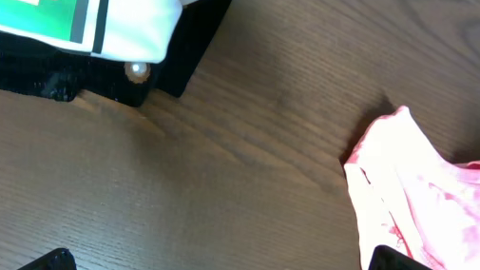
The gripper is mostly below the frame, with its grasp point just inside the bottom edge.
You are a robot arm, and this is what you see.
Q: Quick sanity check: is the pink cloth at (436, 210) closer than 80 cm to the end effector tips?
A: yes
